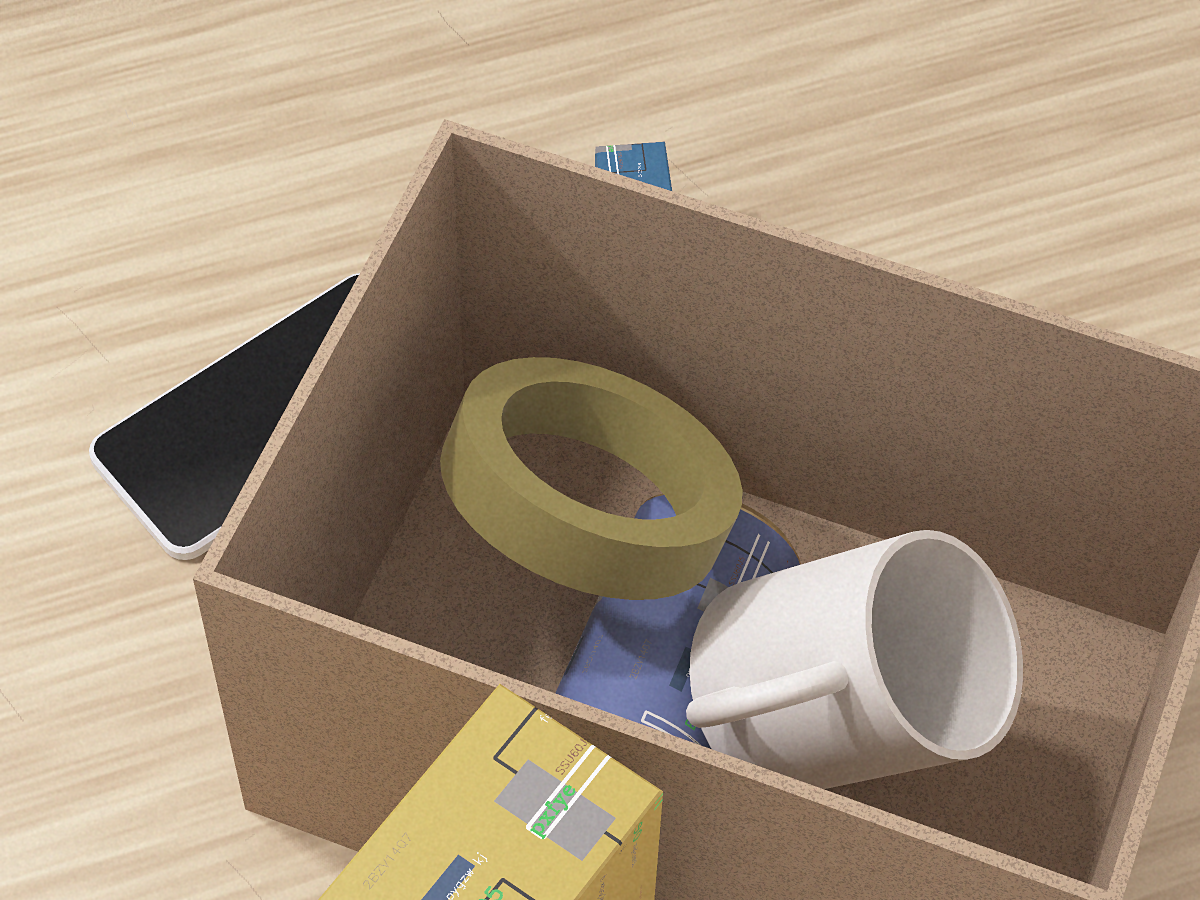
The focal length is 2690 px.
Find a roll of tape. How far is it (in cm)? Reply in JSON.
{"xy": [573, 527], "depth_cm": 89.4}
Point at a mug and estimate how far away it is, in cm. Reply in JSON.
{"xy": [835, 672], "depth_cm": 87.5}
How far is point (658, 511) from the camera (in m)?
0.984
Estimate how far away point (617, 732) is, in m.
0.815
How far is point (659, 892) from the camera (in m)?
0.902
